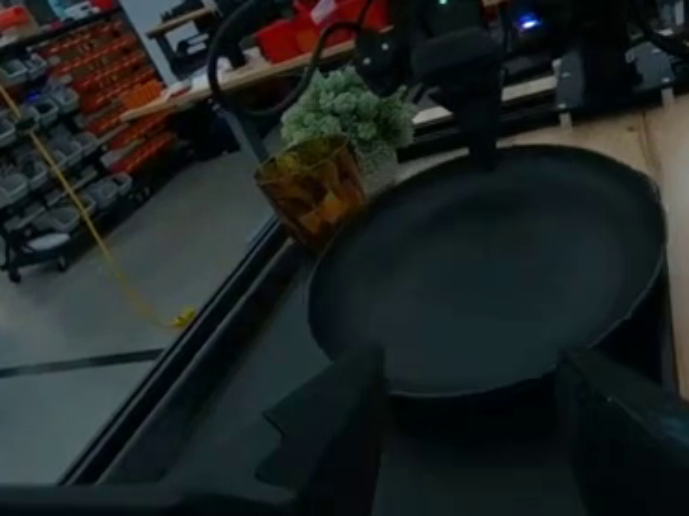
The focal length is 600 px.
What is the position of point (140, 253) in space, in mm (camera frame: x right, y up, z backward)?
(-1282, 26, -4041)

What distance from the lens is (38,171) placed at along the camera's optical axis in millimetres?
4483

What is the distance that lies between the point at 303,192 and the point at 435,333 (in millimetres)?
175

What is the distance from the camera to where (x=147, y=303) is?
329.4 cm

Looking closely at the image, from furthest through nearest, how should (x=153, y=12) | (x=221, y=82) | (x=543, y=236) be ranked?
1. (x=153, y=12)
2. (x=221, y=82)
3. (x=543, y=236)

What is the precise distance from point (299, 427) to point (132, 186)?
5.184 meters

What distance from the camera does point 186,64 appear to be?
3.436 meters

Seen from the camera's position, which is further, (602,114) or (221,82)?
(221,82)

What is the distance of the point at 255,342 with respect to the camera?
0.536 meters

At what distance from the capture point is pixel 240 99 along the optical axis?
335.2cm

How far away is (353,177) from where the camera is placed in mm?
532

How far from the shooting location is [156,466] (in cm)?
44.0

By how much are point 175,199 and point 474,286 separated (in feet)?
15.145

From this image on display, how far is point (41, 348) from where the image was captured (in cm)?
334.8

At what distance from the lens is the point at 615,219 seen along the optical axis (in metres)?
0.427

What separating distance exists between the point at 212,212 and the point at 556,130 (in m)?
3.682

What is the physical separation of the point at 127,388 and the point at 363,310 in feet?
7.787

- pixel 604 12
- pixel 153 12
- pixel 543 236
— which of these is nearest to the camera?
pixel 543 236

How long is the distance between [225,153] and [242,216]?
161.5 centimetres

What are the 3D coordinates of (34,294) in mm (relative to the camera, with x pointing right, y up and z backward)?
(-1980, -238, -4169)

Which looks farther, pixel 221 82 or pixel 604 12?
pixel 221 82

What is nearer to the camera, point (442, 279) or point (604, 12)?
point (442, 279)

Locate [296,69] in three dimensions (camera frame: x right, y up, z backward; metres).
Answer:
(-0.185, 0.757, -2.485)
